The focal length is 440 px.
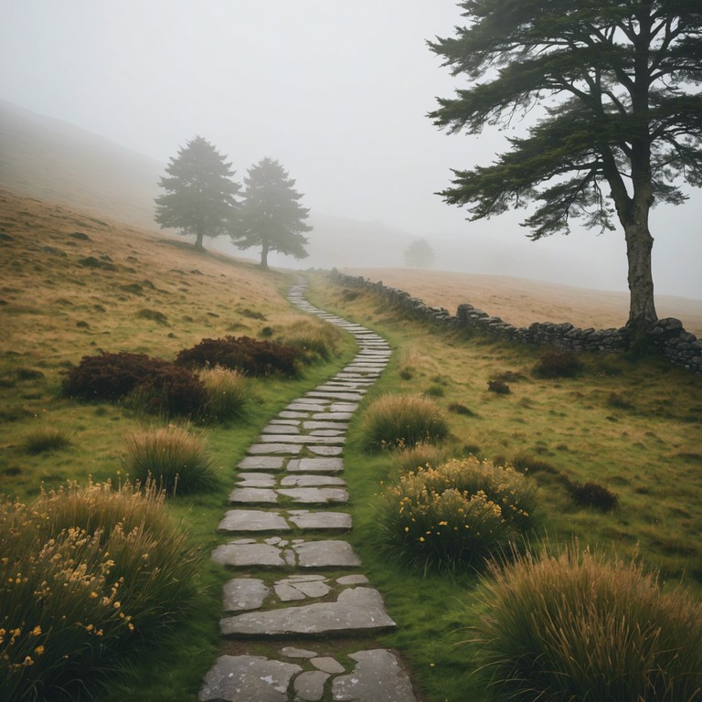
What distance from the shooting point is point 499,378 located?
40.7 ft

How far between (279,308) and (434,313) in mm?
8883

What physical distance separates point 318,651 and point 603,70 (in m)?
17.7

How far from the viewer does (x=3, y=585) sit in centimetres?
269

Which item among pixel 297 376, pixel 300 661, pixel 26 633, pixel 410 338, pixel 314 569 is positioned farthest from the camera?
pixel 410 338

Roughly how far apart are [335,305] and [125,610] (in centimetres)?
2661

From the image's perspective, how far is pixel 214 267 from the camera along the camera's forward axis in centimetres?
3572

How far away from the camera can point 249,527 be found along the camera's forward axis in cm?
514

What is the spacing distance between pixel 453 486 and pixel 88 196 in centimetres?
7331

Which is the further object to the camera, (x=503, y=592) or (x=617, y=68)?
(x=617, y=68)

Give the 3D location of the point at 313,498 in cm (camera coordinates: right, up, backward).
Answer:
(-51, -199, -596)

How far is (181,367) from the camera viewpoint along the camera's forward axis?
9.47m

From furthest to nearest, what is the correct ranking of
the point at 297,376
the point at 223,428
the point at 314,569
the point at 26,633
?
the point at 297,376
the point at 223,428
the point at 314,569
the point at 26,633

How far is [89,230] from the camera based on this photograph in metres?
29.8

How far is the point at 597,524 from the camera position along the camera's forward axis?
17.5ft

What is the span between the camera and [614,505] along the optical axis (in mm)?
5797

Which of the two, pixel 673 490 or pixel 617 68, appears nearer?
pixel 673 490

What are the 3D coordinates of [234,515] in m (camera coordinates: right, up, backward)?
(-1.44, -2.02, -5.45)

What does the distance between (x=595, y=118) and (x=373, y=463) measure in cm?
1225

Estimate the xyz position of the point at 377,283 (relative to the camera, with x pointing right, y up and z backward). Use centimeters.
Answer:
(169, 437, -2873)

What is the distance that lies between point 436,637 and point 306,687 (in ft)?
3.73

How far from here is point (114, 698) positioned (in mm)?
2727

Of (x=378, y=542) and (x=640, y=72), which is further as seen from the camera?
(x=640, y=72)
